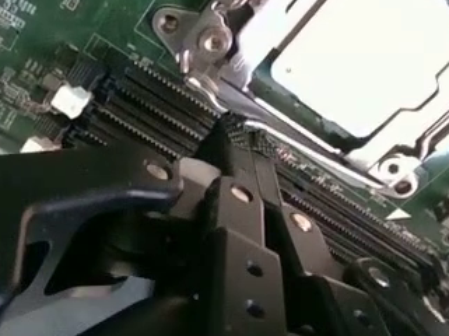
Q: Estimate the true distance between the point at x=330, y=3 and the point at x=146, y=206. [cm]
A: Approximately 7.7 cm.
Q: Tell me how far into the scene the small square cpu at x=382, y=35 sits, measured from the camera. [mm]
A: Its depth is about 150 mm.
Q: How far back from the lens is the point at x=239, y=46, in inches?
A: Roughly 6.0 in.
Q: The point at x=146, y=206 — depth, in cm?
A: Around 10.5 cm.
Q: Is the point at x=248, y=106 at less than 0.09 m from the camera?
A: no
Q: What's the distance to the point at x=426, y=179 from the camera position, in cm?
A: Somewhere near 18.7 cm.
